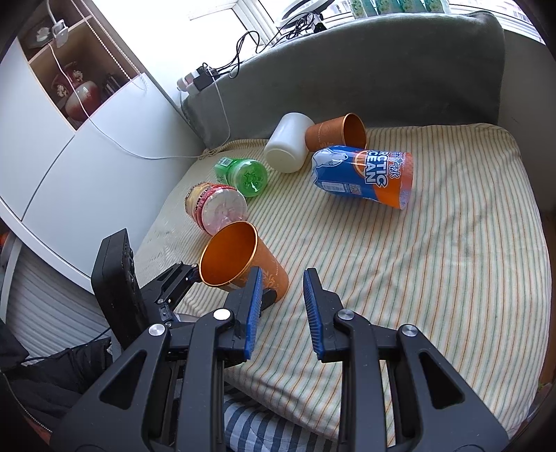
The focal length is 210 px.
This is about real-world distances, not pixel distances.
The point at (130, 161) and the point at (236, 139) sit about 34.4 centimeters from each other.
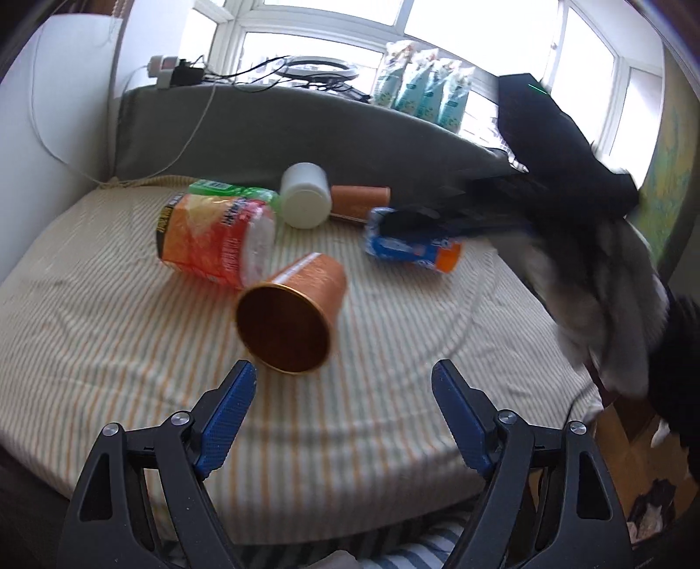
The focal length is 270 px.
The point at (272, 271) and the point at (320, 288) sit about 12.3 centimeters from each other.
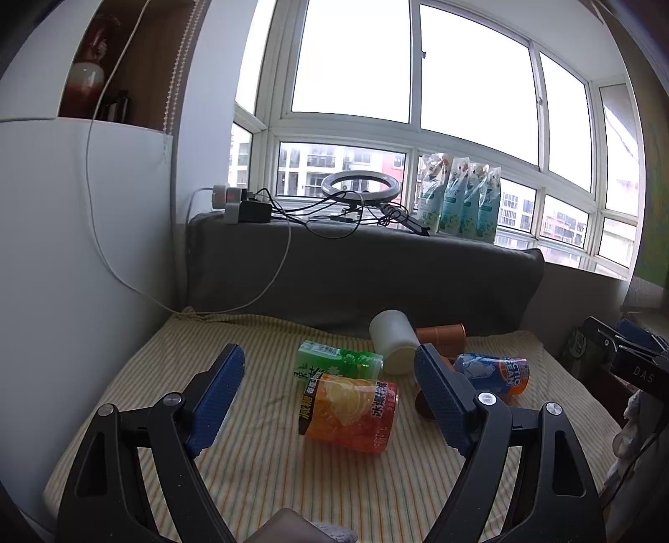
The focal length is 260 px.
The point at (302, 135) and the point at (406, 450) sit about 124.3 centimeters from each other.
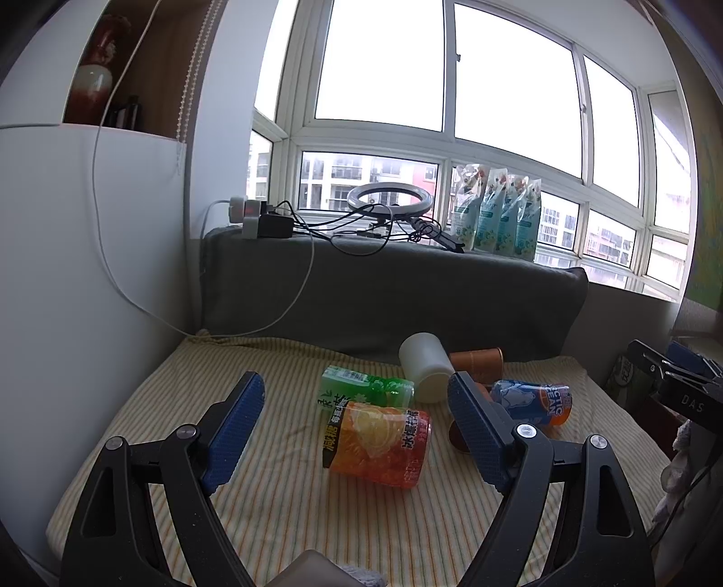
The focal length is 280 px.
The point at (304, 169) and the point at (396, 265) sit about 92.7 centimeters from each other.
